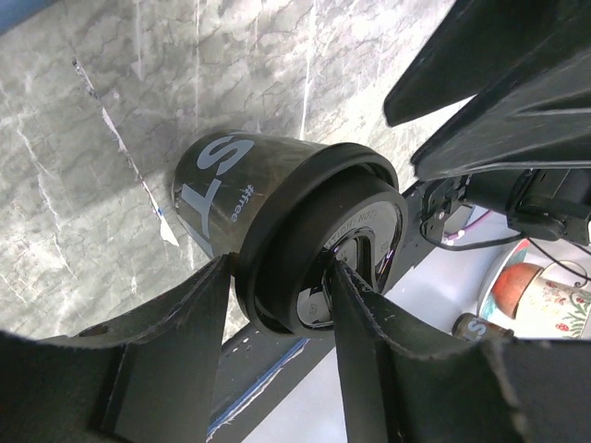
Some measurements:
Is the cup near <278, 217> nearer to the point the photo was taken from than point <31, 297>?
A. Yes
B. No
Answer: A.
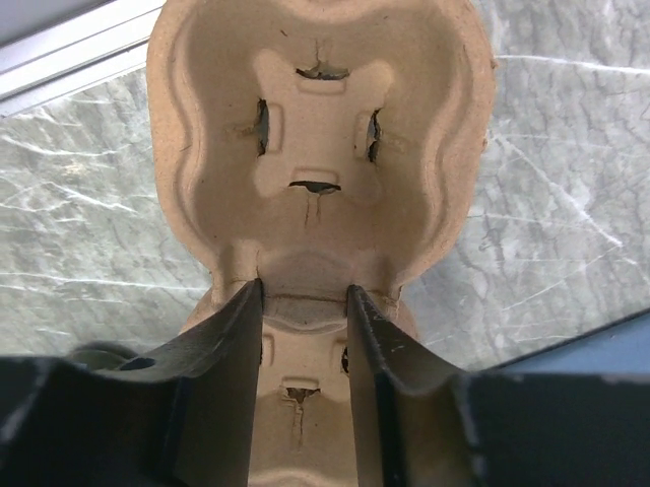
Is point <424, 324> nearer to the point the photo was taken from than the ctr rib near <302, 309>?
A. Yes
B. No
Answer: B.
